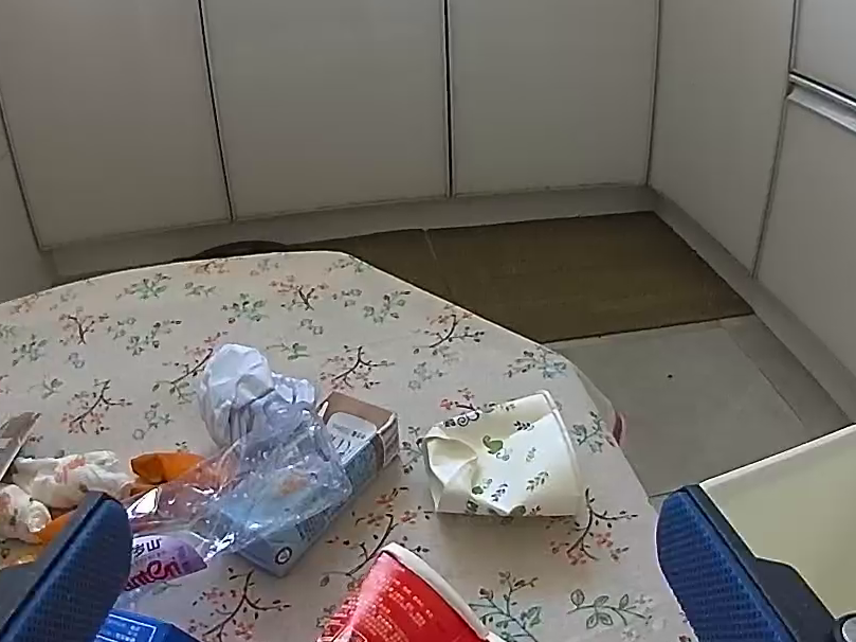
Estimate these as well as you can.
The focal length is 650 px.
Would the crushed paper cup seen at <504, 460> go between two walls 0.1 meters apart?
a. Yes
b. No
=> a. Yes
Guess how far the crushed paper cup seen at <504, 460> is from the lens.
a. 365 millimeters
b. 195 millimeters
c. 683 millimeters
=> a. 365 millimeters
